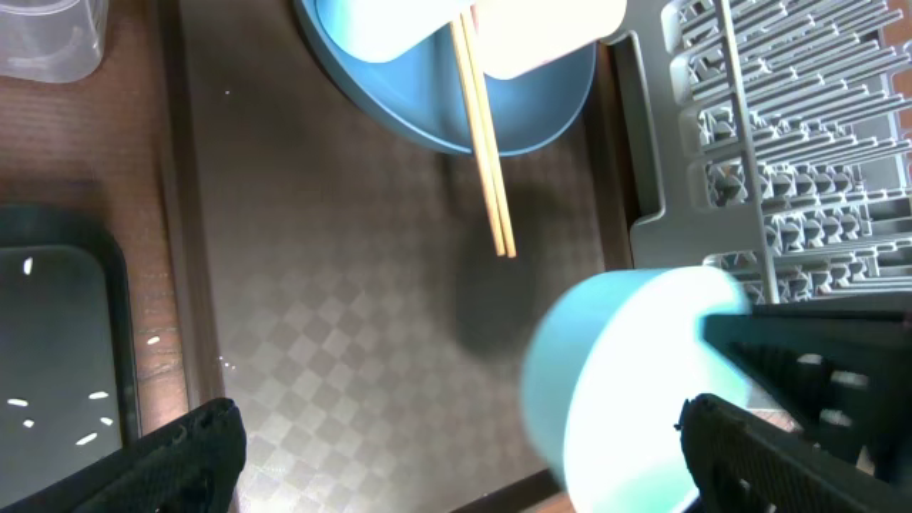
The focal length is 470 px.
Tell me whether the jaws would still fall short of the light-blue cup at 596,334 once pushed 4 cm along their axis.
yes
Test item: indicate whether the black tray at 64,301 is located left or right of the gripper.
left
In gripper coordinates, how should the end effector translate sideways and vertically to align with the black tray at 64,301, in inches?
left: 6.4; down: 1.1
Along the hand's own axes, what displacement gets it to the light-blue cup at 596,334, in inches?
right: 2.1; down: 1.2; forward: 2.9
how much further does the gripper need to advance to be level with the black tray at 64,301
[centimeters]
9.0
